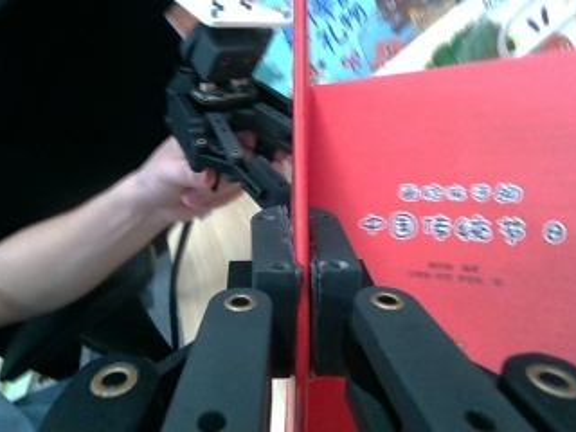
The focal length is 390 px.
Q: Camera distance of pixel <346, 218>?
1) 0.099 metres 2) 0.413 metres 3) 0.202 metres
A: 3
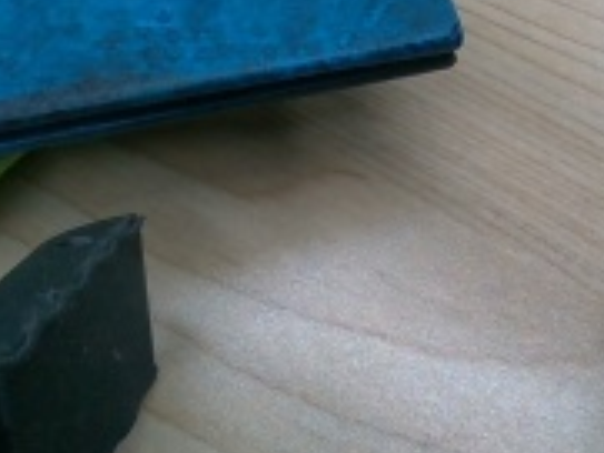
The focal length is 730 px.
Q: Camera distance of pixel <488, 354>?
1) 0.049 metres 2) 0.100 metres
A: 2
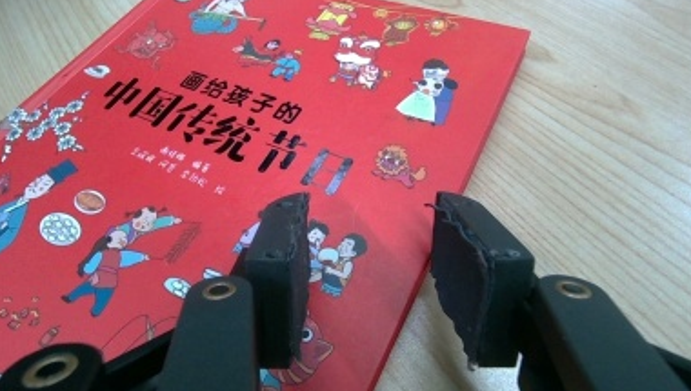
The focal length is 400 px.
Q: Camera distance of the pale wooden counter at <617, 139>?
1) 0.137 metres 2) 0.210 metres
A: 1
